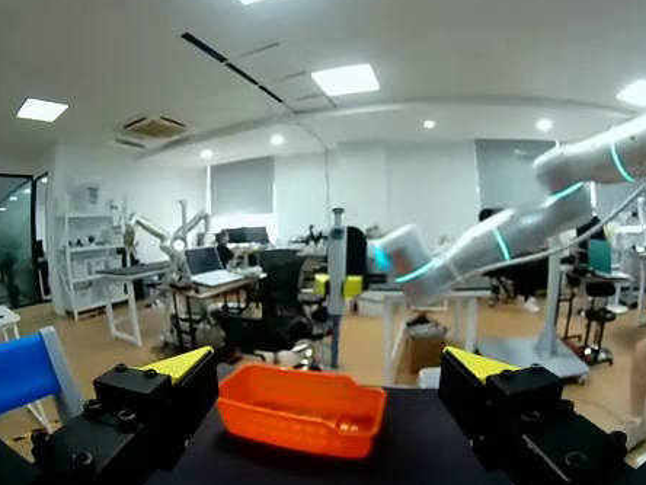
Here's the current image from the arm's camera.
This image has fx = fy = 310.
* **depth diff pixel (440,60) - pixel (451,476) (feet):** 6.7
* **depth diff pixel (533,137) - pixel (491,60) (feet):** 6.6
* **depth diff pixel (373,201) - pixel (450,58) (feet):** 9.4
